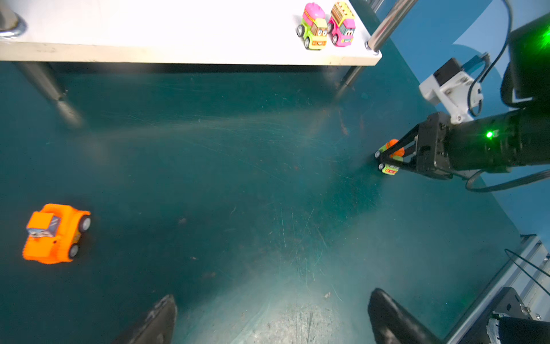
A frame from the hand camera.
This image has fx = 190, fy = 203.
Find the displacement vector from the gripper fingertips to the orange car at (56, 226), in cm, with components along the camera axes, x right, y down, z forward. -16.9, -2.5, 5.8
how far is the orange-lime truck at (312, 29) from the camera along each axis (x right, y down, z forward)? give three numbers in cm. 5.6, -20.3, 26.1
